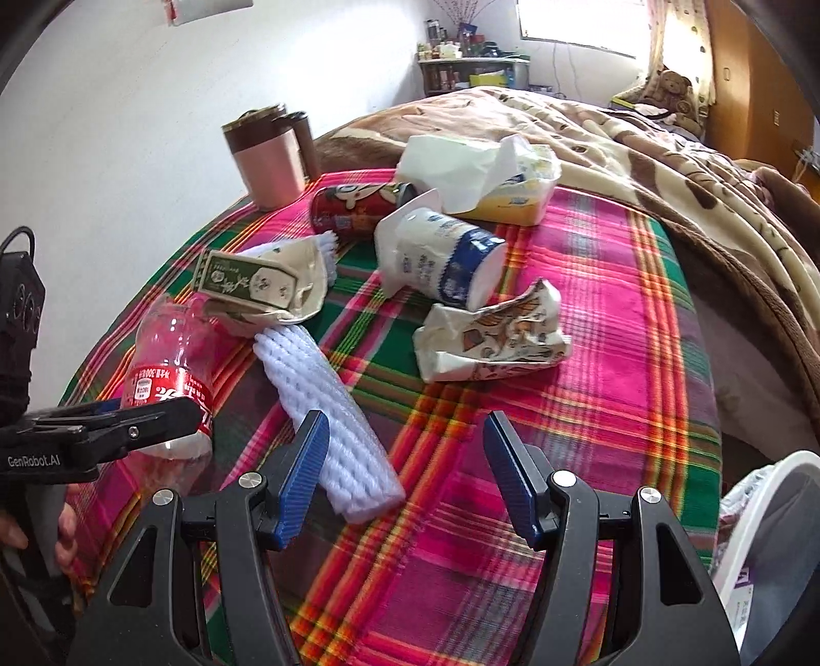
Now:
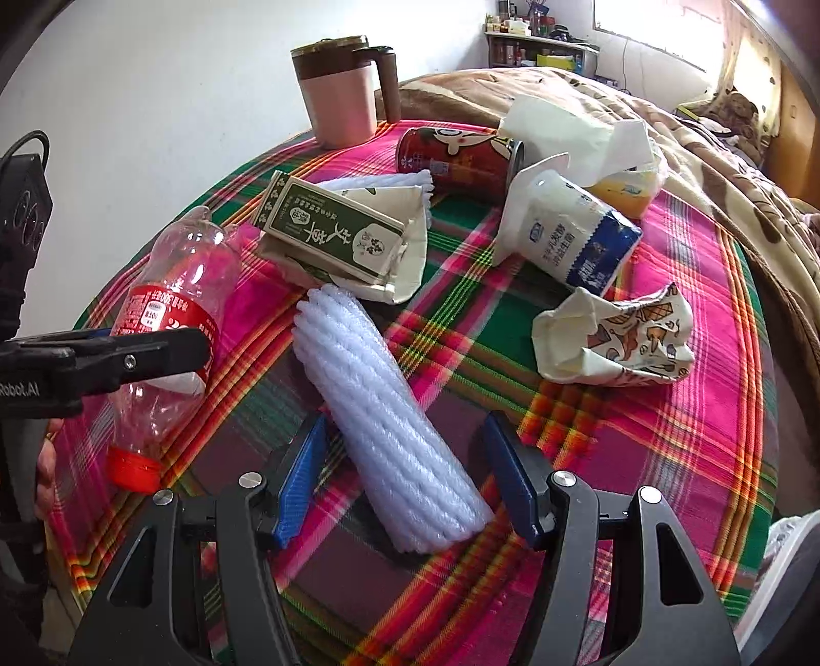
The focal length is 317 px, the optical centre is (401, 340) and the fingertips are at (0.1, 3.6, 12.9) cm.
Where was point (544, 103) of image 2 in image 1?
[435, 140]
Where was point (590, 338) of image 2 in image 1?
[464, 343]
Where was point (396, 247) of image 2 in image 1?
[293, 287]
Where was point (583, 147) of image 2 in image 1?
[471, 172]
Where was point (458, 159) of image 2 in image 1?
[356, 212]
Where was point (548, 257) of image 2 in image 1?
[421, 283]
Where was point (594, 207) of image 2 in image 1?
[451, 233]
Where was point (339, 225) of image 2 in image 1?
[241, 276]
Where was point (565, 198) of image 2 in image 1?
[425, 231]
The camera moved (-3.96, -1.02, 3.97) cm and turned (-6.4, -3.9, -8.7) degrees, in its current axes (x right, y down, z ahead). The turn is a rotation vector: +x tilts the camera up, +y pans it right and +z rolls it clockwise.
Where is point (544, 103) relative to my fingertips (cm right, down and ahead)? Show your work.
In image 1: (435, 140)
Lens distortion: too large to triangulate
Estimated depth ≈ 18.3 cm
Right of the camera ≈ 11.5 cm
Down from the camera ≈ -19.2 cm
From the fingertips = (right, down, depth) - fingertips = (11.5, -19.2, 18.3) - (0.1, 3.6, 12.9) = (11.4, -22.8, 5.4) cm
If I closed now, would that point be between the fingertips? no
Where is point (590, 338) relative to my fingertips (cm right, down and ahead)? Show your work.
In image 1: (464, 343)
Lens distortion: too large to triangulate
Estimated depth ≈ 12.6 cm
Right of the camera ≈ 8.6 cm
Down from the camera ≈ -0.1 cm
From the fingertips = (right, down, depth) - fingertips = (8.6, -0.1, 12.6) - (0.1, 3.6, 12.9) = (8.5, -3.7, -0.3) cm
If I closed now, would that point be between the fingertips? no
